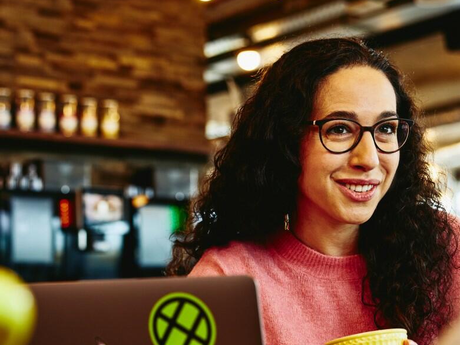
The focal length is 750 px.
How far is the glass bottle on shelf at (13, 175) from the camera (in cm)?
447.7
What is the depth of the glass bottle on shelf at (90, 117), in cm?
485.2
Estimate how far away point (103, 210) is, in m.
4.61
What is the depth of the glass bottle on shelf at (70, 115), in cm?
477.7
